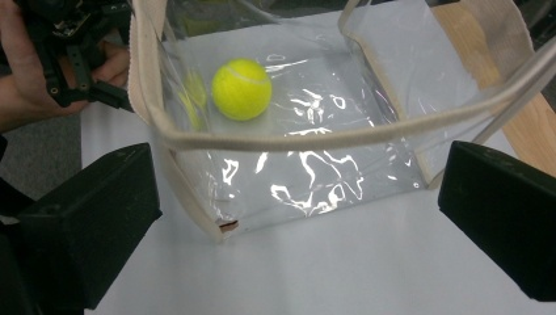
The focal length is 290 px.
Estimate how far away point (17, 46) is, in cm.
24.6
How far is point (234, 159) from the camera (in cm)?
33.3
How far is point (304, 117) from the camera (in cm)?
35.2
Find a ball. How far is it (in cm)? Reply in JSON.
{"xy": [241, 89], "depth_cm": 30.6}
